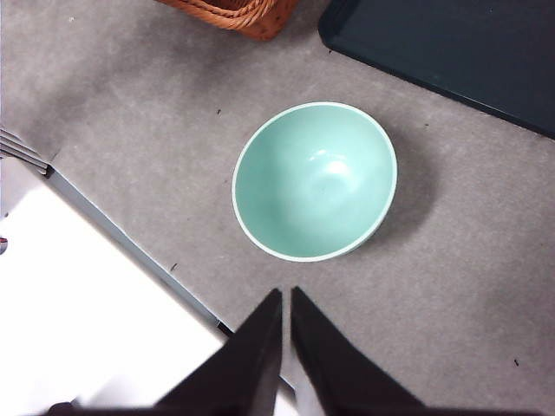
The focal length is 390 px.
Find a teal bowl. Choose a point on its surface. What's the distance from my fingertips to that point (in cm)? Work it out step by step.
Where the fingertips would meet: pixel (287, 300), depth ≈ 12.3 cm
Teal bowl: pixel (315, 175), depth ≈ 33.2 cm
Ahead = object depth − fingertip depth = 33.2 − 12.3 = 20.9 cm
Right of the fingertips ≈ 2.5 cm
Down from the fingertips ≈ -5.6 cm
Straight-line distance = √(ahead² + right² + down²) = √(20.9² + 2.5² + (-5.6)²) = 21.8 cm
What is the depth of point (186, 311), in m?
0.34
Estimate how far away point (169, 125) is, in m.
0.41
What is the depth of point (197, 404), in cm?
6.7
